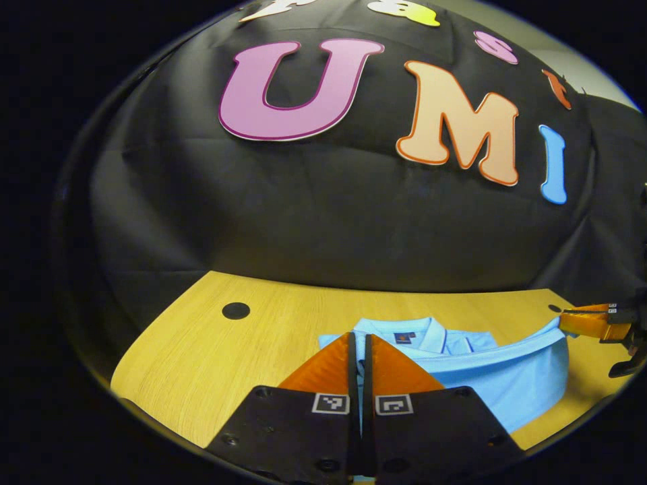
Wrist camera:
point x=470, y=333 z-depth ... 11.5 inches
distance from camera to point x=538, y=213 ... 13.1 inches
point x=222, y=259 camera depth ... 18.6 inches
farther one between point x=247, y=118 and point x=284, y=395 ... point x=247, y=118
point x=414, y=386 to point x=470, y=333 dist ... 13.2 inches
